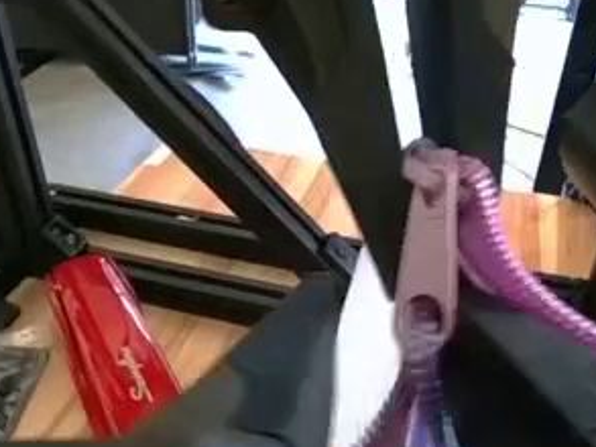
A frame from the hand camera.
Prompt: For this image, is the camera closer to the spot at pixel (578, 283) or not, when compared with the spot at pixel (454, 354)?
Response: no

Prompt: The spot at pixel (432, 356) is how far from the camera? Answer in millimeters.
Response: 100 millimetres

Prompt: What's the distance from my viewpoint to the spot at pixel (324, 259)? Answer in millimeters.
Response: 341 millimetres

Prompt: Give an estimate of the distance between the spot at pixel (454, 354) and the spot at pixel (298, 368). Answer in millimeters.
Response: 31 millimetres

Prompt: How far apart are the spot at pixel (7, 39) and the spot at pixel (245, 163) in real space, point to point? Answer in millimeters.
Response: 144 millimetres

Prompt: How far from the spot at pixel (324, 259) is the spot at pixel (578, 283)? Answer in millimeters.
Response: 161 millimetres

